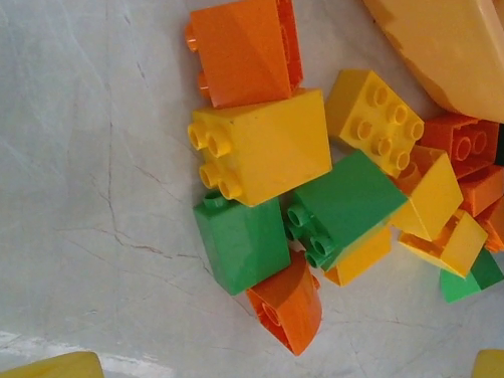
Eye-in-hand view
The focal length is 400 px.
Q1. On which side of the green brick at pixel (245, 241) does the gripper appear in the picture, right or left?
A1. right

Q2. what vertical direction in the picture gets the gripper closer to the yellow brick at pixel (367, 118), down or up?
A2. up

Q3. To get the yellow brick at pixel (367, 118) over to the green brick at pixel (245, 241), would it have to go right or left in the image?
A3. left

Q4. Quick one: left or right to line the gripper up with the orange brick at pixel (245, 39)?
A4. left

